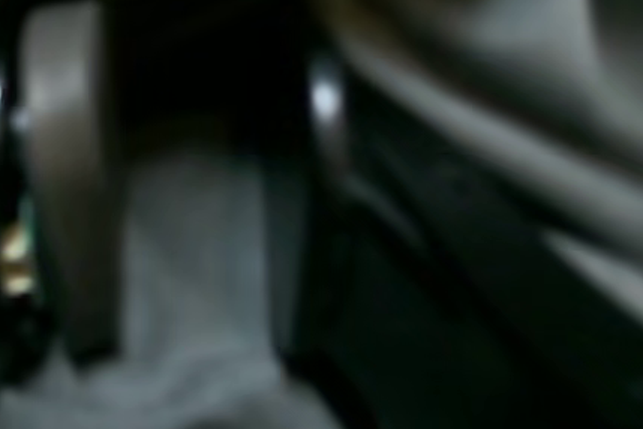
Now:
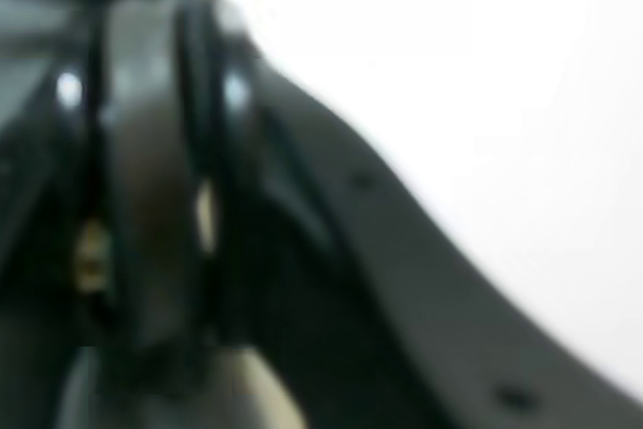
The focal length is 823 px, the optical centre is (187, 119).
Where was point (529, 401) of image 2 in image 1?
on the gripper
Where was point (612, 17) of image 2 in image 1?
out of view
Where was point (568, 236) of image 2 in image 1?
out of view
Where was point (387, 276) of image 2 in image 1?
on the gripper
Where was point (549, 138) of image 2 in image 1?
out of view
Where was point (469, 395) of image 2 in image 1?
on the gripper
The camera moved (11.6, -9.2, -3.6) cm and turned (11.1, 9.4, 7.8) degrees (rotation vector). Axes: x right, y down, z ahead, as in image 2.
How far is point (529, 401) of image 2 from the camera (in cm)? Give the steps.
Same point in image 1: it moves with the camera, so can't triangulate
Depth by eye: about 5.7 cm
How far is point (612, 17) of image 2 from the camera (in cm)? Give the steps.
Same point in image 1: out of view, so can't triangulate
Depth by eye: about 16.4 cm
